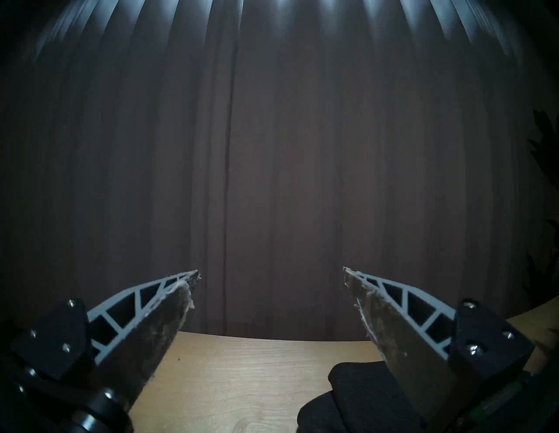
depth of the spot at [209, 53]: 823 millimetres
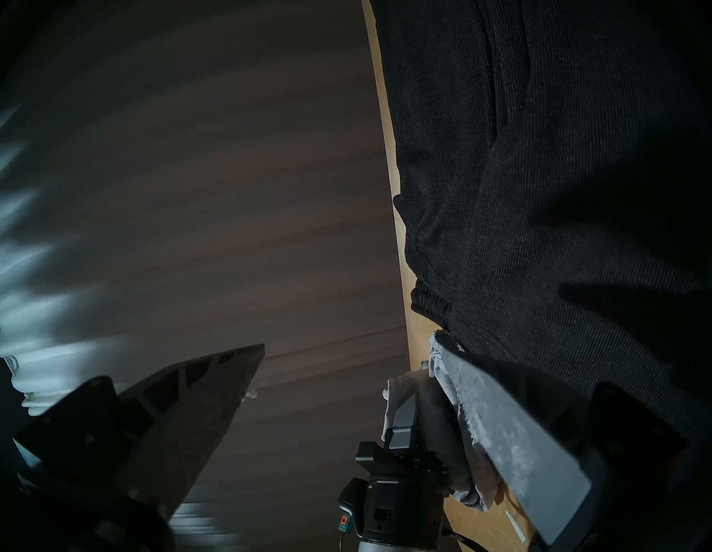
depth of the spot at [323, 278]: 1031 millimetres
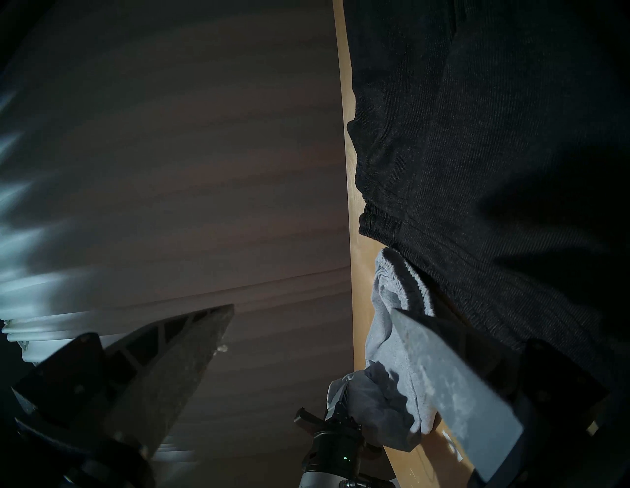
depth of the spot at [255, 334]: 1208 millimetres
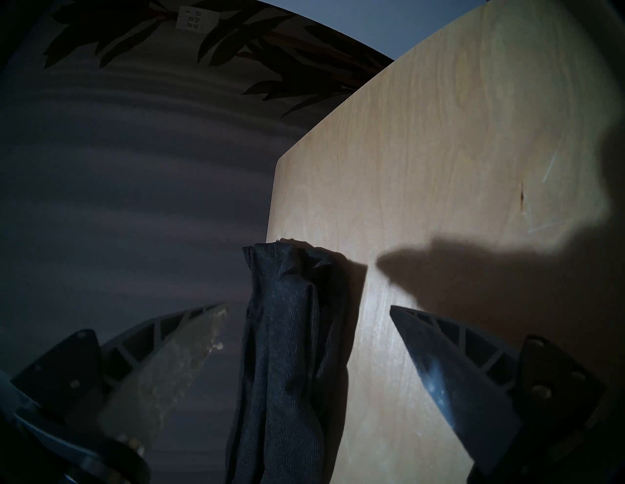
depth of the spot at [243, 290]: 929 millimetres
